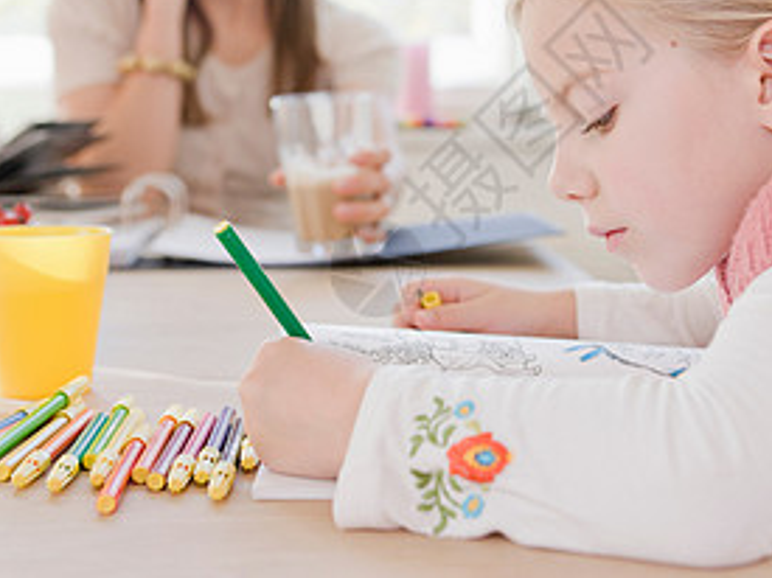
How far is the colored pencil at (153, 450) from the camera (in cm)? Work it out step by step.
Edge pixels: (178, 406), (133, 482)
Actual size parallel to the image plane ≈ 4.2 cm
Size in pixels = √((178 − 133)² + (482 − 406)²) = 88 px
Focal length ≈ 1200 px
Distance = focal length × actual size ÷ size in pixels = 1200 × 4.2 ÷ 88 = 57.3 cm
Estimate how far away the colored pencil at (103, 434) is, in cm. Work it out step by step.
Edge pixels: (128, 399), (80, 467)
Actual size parallel to the image plane ≈ 4.0 cm
Size in pixels = √((128 − 80)² + (467 − 399)²) = 83 px
Distance = focal length × actual size ÷ size in pixels = 1200 × 4.0 ÷ 83 = 57.8 cm
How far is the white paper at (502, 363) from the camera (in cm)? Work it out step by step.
Edge pixels: (253, 495), (697, 351)
Actual size parallel to the image plane ≈ 26.7 cm
Size in pixels = √((697 − 253)² + (495 − 351)²) = 467 px
Distance = focal length × actual size ÷ size in pixels = 1200 × 26.7 ÷ 467 = 68.6 cm
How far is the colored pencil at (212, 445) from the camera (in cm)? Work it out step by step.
Edge pixels: (231, 406), (196, 484)
Actual size parallel to the image plane ≈ 4.0 cm
Size in pixels = √((231 − 196)² + (484 − 406)²) = 85 px
Distance = focal length × actual size ÷ size in pixels = 1200 × 4.0 ÷ 85 = 56.5 cm
